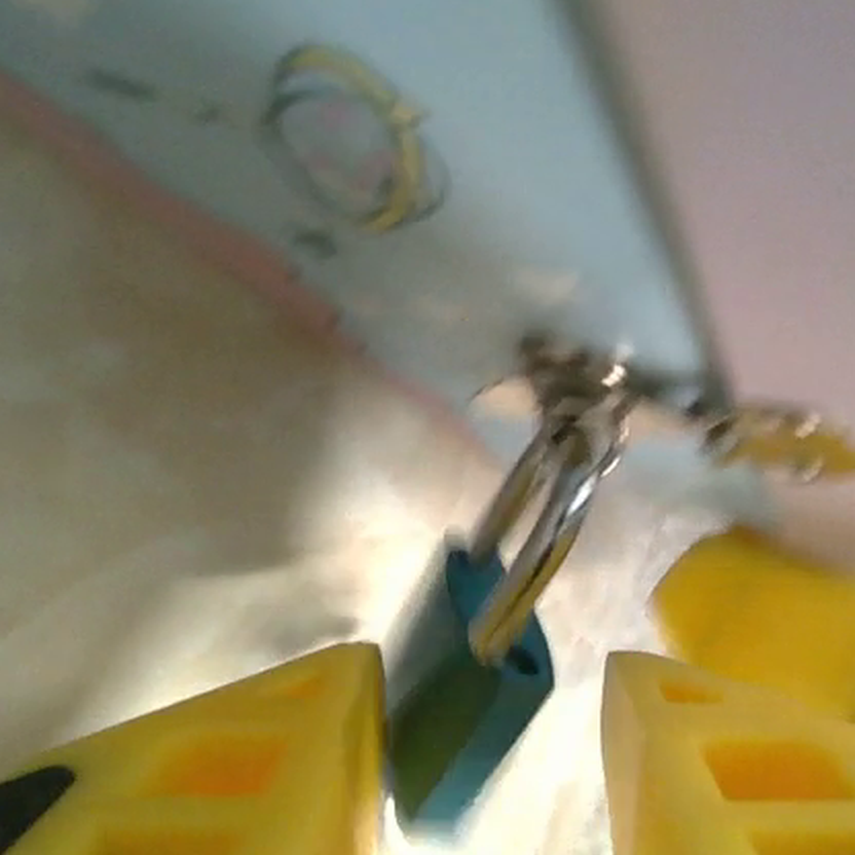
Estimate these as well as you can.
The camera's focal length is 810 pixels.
- What's the vertical misalignment between the gripper heading and the padlock seen at x=461, y=685, seen in the wrist cam? Give it in cm.
= 0.4 up
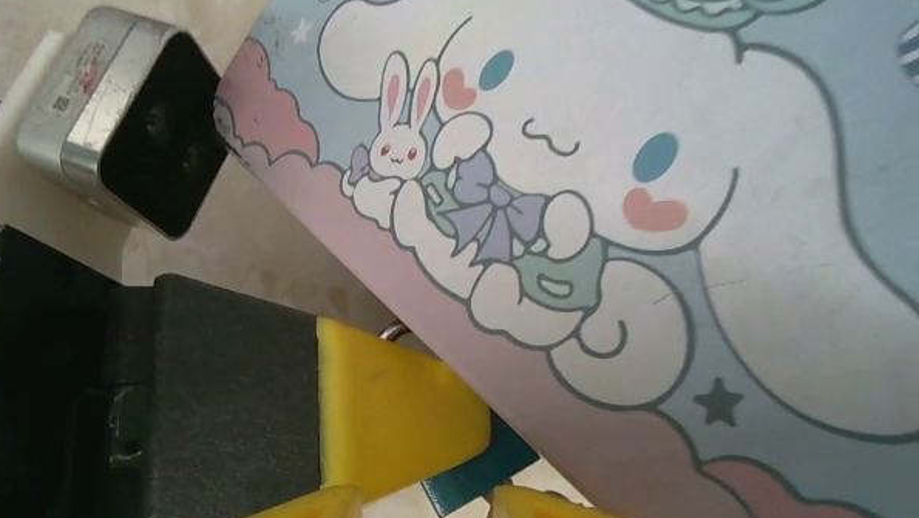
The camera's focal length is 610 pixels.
- What's the vertical misalignment between the gripper heading and the tin seen at x=626, y=218, seen in the wrist cam? Give it in cm.
= 4.3 up
